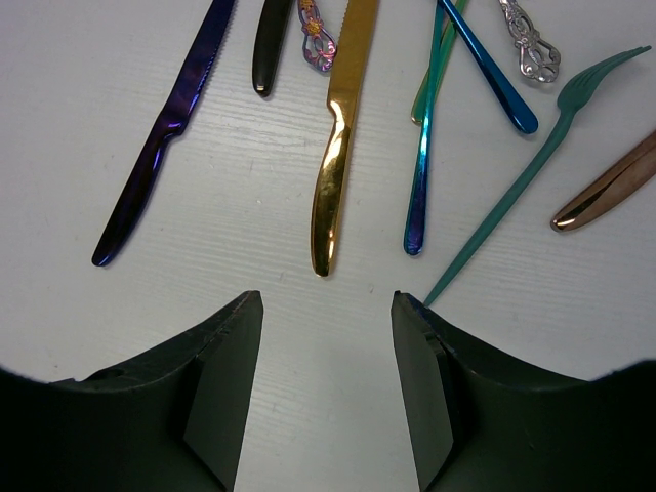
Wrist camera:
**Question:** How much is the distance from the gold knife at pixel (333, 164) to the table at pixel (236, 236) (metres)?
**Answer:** 0.074 meters.

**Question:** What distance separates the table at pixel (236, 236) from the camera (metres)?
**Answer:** 0.250 meters.

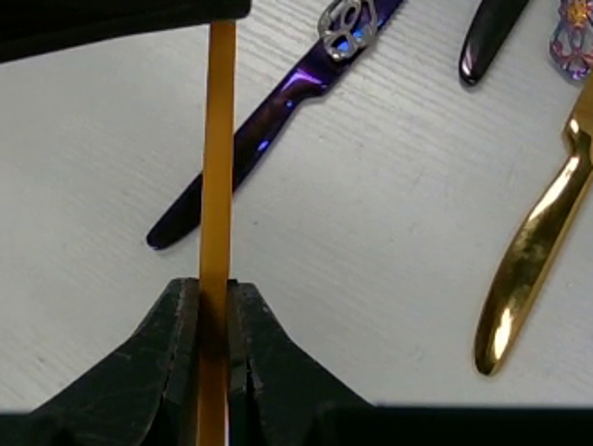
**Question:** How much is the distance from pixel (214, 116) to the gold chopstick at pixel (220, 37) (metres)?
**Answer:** 0.017 meters.

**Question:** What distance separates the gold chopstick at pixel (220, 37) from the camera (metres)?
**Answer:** 0.148 meters.

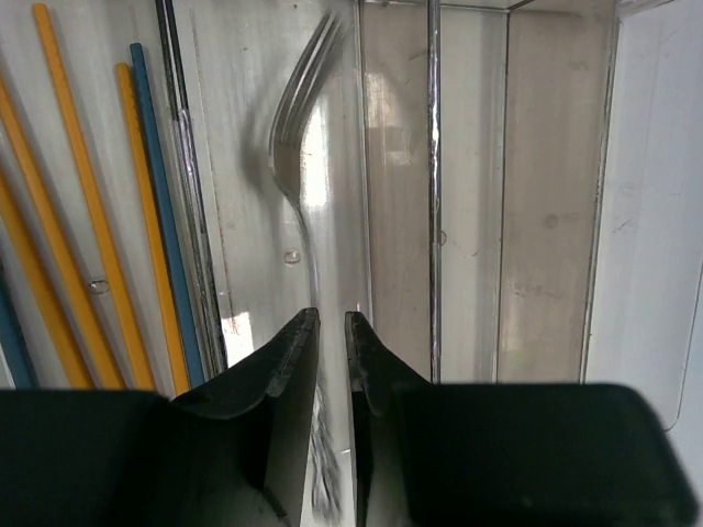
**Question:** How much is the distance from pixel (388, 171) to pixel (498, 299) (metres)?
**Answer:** 0.102 meters.

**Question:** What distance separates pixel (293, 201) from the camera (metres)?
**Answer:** 0.190 meters.

